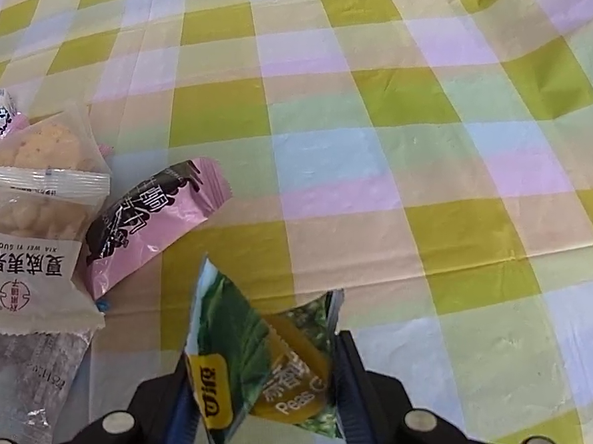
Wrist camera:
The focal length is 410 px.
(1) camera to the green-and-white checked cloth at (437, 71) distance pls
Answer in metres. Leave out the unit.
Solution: 0.245
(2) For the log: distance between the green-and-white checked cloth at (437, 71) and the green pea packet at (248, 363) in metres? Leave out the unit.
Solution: 0.238
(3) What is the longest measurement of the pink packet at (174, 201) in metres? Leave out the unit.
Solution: 0.069
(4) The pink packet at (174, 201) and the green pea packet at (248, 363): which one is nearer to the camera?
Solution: green pea packet
